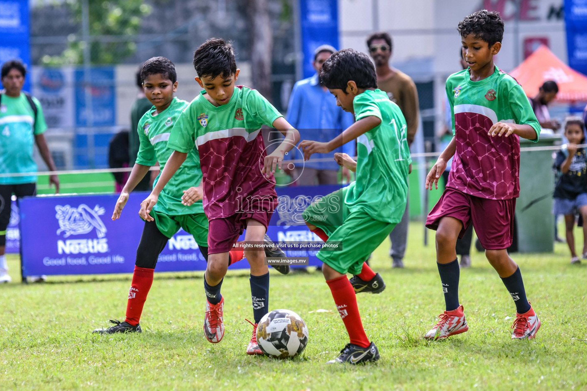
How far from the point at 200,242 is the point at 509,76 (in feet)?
8.68

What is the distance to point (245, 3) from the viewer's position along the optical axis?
119 ft

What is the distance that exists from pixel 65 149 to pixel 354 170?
2641cm

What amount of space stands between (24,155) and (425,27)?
30610 mm

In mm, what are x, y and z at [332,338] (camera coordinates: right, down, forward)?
(252, 923, 8438)

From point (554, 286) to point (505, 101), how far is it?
4385 millimetres

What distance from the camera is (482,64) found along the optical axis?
26.8ft

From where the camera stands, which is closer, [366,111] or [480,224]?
[366,111]

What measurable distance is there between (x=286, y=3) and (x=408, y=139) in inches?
1225

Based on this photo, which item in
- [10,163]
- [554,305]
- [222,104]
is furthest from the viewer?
[10,163]

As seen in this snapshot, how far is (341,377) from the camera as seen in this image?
652 cm

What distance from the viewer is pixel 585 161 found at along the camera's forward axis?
53.1ft

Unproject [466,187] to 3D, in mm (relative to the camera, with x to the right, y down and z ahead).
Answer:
(1088, -49, 8234)

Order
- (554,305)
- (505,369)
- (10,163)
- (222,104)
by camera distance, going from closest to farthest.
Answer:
1. (505,369)
2. (222,104)
3. (554,305)
4. (10,163)

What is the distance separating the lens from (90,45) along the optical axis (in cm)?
4446

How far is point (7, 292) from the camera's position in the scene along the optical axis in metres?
13.6

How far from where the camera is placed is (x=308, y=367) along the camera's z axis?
7.03 m

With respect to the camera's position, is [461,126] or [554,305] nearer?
[461,126]

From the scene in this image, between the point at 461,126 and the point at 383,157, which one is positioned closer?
the point at 383,157

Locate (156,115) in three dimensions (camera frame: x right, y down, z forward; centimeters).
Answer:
(-102, -59, 967)

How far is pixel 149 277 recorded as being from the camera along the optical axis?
938cm

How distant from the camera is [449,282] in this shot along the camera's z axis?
839cm

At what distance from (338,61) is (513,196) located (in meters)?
1.68
